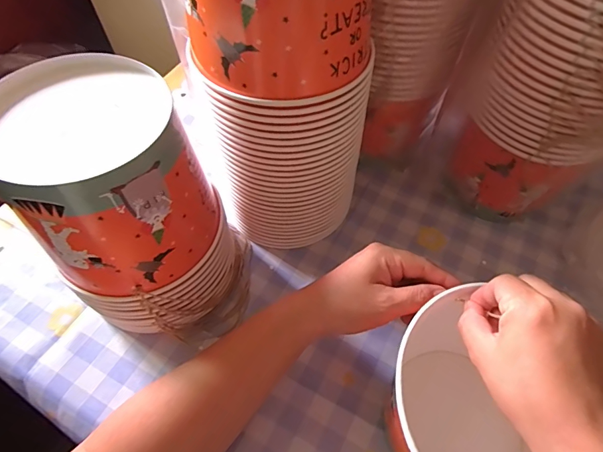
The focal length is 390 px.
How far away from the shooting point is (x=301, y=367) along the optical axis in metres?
0.40

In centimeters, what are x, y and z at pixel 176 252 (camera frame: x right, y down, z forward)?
(-10.4, 2.2, 33.2)

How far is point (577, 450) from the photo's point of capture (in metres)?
0.20

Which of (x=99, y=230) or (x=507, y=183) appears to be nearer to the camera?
(x=99, y=230)

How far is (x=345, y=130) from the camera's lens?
0.40 meters

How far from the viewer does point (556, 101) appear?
0.33 meters

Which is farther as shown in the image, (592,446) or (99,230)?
(99,230)

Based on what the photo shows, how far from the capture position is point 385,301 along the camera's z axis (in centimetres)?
30.0

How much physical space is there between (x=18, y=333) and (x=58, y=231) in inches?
8.60

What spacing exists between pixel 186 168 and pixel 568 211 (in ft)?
1.58

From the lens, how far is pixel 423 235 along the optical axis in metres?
0.49

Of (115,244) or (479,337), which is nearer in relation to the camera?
(479,337)

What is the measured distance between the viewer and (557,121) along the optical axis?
13.57 inches

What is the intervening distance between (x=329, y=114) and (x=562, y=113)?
0.21m

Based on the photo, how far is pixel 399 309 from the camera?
0.30 meters

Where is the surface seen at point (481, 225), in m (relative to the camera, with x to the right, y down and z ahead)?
(0.240, -0.001, 0.506)

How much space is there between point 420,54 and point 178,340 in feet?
1.27

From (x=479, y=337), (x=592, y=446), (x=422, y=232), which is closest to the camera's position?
(x=592, y=446)

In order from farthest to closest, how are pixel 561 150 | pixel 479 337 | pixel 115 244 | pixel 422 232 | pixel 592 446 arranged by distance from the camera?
pixel 422 232 → pixel 561 150 → pixel 115 244 → pixel 479 337 → pixel 592 446

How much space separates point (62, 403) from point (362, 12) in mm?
439

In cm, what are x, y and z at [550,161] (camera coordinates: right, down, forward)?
(25.1, -6.5, 38.0)

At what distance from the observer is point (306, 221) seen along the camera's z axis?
1.514ft

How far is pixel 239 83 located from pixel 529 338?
0.26 metres
